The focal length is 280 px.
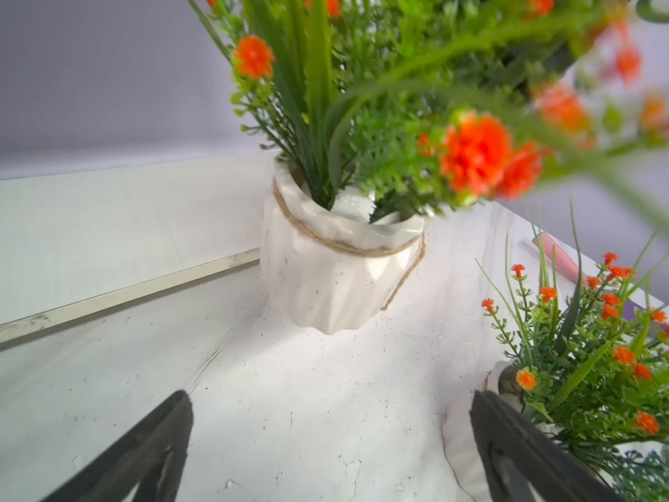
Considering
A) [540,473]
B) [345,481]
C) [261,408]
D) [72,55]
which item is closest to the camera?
[540,473]

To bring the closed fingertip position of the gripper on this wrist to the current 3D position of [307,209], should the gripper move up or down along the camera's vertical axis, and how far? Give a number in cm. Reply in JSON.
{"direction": "up", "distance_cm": 6.7}

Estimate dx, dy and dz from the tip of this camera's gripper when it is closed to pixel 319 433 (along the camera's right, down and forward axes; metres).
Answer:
(-0.015, 0.096, 0.146)

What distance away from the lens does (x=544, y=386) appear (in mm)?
180

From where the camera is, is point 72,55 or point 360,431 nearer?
point 360,431

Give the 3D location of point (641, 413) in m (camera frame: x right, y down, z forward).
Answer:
(0.171, 0.085, 0.155)

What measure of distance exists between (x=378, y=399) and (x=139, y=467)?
0.235m

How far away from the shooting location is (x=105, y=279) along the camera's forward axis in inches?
9.30

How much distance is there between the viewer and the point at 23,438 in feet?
0.679

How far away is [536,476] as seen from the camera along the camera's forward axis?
0.070 metres

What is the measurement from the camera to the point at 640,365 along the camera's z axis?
16.1 cm

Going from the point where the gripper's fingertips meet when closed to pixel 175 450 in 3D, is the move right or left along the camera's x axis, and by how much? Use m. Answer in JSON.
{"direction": "left", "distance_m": 0.049}

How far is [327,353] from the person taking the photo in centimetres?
29.6

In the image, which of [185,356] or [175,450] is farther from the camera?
[185,356]

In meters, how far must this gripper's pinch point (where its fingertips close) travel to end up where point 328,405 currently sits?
0.183

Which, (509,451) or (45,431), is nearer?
(509,451)

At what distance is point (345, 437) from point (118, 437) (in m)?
0.176

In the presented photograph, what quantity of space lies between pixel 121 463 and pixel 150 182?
35.2 cm

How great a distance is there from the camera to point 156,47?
43.6 centimetres

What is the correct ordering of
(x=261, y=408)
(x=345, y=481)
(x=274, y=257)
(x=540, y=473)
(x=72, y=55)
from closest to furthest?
1. (x=540, y=473)
2. (x=274, y=257)
3. (x=345, y=481)
4. (x=261, y=408)
5. (x=72, y=55)

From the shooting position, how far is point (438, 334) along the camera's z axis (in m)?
0.339

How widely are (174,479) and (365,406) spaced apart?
209 mm

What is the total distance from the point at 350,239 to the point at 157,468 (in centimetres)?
10.0

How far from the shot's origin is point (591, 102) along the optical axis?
0.321ft

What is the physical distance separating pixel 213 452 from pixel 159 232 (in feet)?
0.641

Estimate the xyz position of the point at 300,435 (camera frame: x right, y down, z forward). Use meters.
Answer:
(-0.028, 0.144, 0.238)

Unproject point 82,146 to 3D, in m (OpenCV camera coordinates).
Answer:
(-0.404, -0.157, 0.455)
